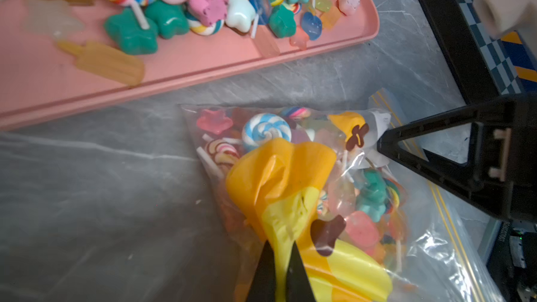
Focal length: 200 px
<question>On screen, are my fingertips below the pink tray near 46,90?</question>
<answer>Yes.</answer>
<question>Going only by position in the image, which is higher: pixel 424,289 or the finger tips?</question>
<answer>In the image, the finger tips appear higher than pixel 424,289.</answer>
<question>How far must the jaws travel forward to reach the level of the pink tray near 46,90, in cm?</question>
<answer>2.6 centimeters ahead.</answer>
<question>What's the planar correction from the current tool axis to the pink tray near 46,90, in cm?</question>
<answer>The gripper should go 10.4 centimeters left and 6.4 centimeters up.</answer>
